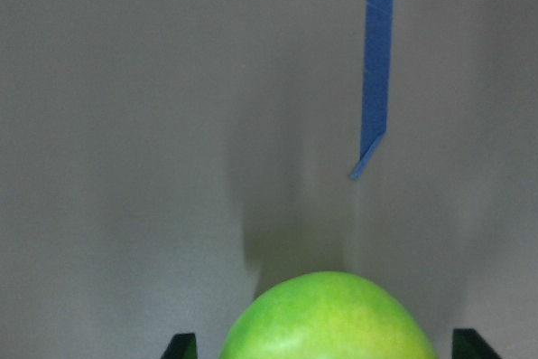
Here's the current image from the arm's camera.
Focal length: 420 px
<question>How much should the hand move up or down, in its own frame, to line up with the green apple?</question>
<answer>Up 13 mm.</answer>
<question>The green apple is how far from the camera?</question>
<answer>~134 mm.</answer>
